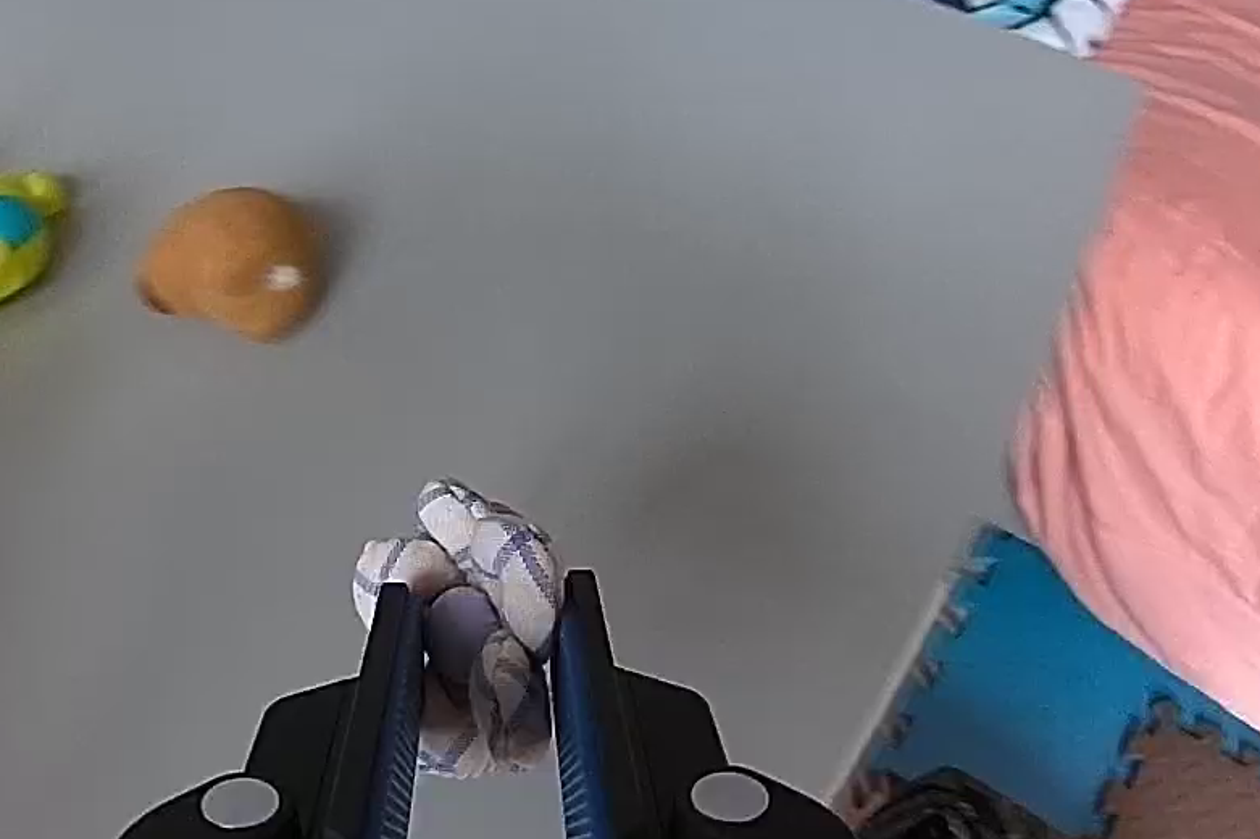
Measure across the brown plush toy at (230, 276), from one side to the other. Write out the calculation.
Physical size ~ 3.3 cm
Opposite edges: (217, 324), (256, 189)
Size in pixels = sqrt((256 - 217)**2 + (324 - 189)**2) = 141 px
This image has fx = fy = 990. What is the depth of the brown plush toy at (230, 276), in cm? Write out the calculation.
Depth = focal length * physical size / size in pixels = 990 * 3.3 / 141 = 23.2 cm
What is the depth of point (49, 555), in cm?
20.7
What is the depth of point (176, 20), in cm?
35.9
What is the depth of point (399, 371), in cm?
22.8
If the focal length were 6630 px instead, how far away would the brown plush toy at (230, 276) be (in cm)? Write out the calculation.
Depth = focal length * physical size / size in pixels = 6630 * 3.3 / 141 = 155.2 cm
